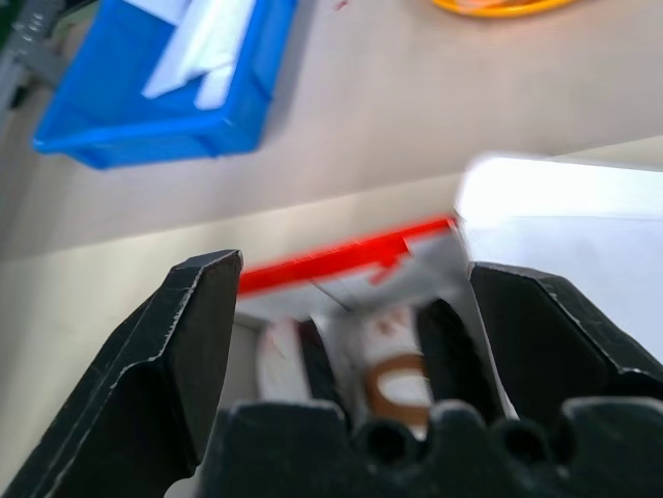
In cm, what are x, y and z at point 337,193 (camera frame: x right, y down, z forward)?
(0.7, -3.7, 28.3)

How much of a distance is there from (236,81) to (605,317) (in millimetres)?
314

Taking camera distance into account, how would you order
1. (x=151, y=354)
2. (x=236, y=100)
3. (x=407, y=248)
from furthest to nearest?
1. (x=236, y=100)
2. (x=407, y=248)
3. (x=151, y=354)

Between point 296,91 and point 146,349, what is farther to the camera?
point 296,91

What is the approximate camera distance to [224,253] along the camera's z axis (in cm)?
9.4

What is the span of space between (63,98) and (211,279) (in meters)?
0.444

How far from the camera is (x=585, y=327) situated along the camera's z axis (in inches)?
2.52

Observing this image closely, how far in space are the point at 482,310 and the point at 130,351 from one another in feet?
0.247

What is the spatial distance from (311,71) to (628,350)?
13.06 inches

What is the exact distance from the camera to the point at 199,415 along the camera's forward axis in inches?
2.61

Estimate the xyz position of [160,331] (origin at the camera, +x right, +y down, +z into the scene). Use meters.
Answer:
(-0.025, 0.013, 0.062)

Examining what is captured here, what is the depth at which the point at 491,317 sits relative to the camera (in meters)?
0.092

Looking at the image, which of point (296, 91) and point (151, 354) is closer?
point (151, 354)

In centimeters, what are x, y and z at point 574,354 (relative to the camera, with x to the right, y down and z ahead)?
(3.9, 1.7, 6.5)

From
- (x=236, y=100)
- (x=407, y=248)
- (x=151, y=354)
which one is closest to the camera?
(x=151, y=354)

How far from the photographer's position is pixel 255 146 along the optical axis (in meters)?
0.335

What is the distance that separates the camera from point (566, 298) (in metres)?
0.070

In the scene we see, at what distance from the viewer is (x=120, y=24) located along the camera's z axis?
457mm

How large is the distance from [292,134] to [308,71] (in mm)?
64

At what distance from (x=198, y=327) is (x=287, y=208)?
9.20 inches

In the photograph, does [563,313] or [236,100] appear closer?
[563,313]

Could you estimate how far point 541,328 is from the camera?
7.2cm

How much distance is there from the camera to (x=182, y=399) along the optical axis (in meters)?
0.061
